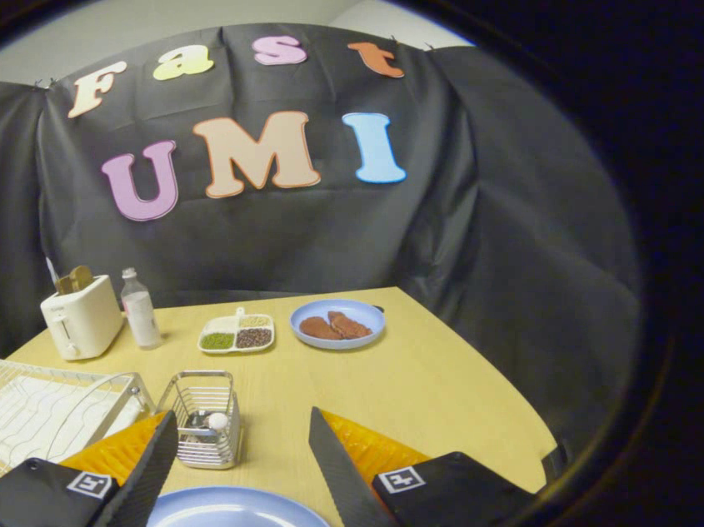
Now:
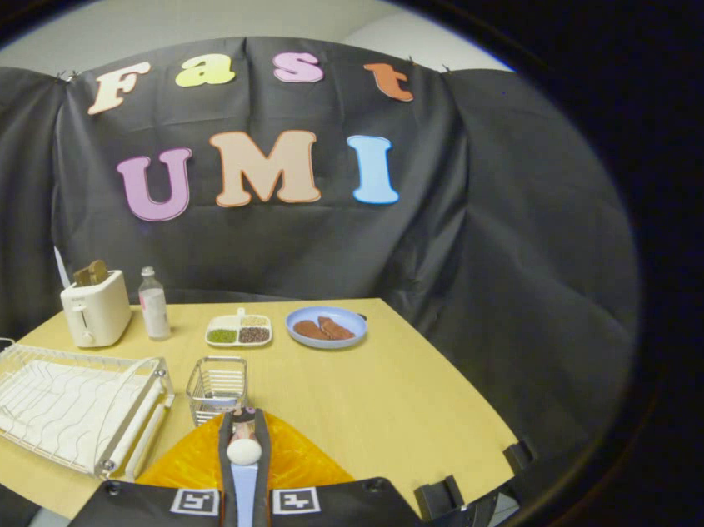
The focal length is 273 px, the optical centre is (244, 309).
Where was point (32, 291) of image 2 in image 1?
[24, 302]
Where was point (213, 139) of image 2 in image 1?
[197, 128]
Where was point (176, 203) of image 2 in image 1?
[165, 199]
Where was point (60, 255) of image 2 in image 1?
[51, 263]
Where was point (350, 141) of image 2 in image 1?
[345, 119]
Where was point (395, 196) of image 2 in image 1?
[402, 173]
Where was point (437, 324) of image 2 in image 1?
[461, 311]
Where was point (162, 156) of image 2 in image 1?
[145, 151]
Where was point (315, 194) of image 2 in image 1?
[314, 177]
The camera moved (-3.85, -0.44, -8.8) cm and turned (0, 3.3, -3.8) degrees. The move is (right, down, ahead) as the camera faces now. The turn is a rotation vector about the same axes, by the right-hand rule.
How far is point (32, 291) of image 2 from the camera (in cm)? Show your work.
Same point in image 1: (24, 302)
Lens distortion: too large to triangulate
Depth ≈ 85.8 cm
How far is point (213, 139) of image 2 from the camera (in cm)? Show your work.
Same point in image 1: (197, 128)
Lens distortion: too large to triangulate
Depth ≈ 75.4 cm
